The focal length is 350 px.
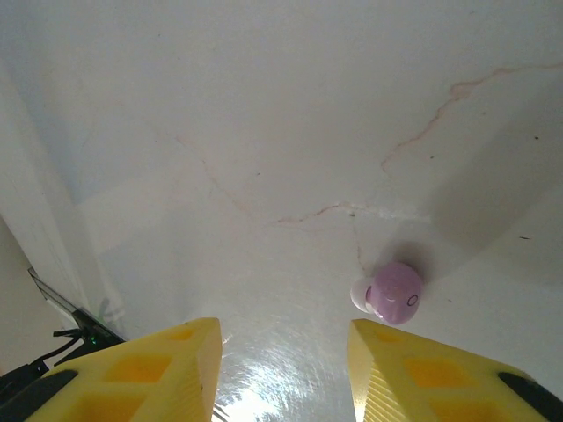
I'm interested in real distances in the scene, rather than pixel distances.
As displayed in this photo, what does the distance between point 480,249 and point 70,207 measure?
328 millimetres

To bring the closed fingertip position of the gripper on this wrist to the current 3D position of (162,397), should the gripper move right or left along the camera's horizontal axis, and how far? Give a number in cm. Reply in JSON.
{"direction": "left", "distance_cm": 2.0}

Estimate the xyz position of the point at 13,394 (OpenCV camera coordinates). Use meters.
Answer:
(-0.299, 0.206, 0.386)

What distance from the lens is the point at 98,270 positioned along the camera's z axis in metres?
0.35

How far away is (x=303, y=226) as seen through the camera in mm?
136

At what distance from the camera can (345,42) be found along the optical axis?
93mm

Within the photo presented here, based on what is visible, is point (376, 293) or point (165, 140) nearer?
point (376, 293)

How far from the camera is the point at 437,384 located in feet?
0.23

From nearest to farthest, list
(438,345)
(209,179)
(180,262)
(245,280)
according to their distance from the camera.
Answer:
(438,345)
(209,179)
(245,280)
(180,262)

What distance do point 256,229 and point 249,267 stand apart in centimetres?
2.8

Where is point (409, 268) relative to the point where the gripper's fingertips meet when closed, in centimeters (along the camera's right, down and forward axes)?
(4.0, -1.5, 1.5)

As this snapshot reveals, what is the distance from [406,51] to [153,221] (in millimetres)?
179

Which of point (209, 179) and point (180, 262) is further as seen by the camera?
point (180, 262)

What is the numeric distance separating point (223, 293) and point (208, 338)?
12.7 cm

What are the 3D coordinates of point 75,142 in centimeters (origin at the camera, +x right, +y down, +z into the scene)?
(-14.2, -4.7, 23.8)

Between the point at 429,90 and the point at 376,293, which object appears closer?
the point at 429,90

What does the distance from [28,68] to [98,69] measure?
95 mm

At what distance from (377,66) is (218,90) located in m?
0.06

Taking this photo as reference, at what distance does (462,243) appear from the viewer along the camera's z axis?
0.323ft

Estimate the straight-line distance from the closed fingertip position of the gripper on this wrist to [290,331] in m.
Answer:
0.09

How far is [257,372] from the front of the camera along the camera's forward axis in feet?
0.74

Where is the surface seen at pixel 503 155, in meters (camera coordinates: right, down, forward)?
(0.053, -0.013, 0.082)

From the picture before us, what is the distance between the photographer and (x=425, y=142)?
0.09 m

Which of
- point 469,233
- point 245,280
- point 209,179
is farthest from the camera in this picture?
point 245,280

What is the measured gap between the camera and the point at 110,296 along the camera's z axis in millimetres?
372

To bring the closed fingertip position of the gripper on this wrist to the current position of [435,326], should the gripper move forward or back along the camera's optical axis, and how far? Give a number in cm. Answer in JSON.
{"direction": "forward", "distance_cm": 2.4}

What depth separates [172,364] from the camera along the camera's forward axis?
6.6 centimetres
